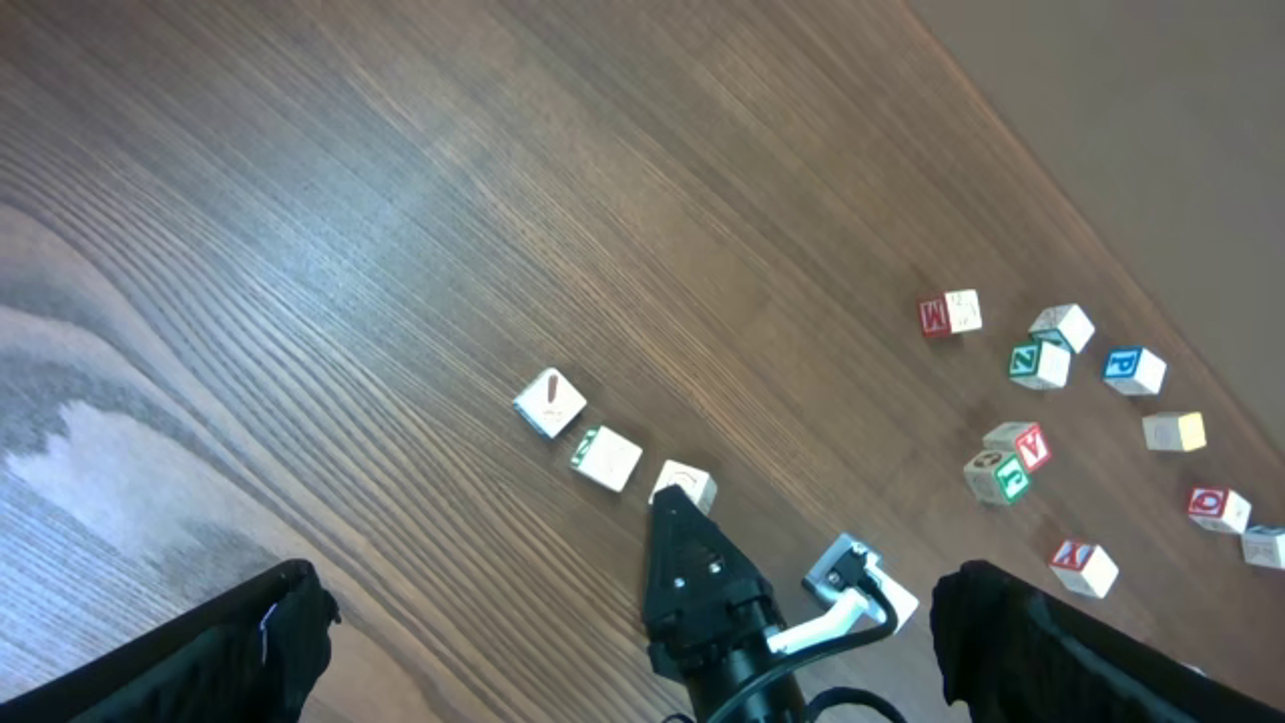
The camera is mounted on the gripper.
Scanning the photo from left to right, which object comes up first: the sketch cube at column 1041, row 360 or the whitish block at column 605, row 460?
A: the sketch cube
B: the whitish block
B
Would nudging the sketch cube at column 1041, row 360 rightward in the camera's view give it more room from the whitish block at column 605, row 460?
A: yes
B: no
A
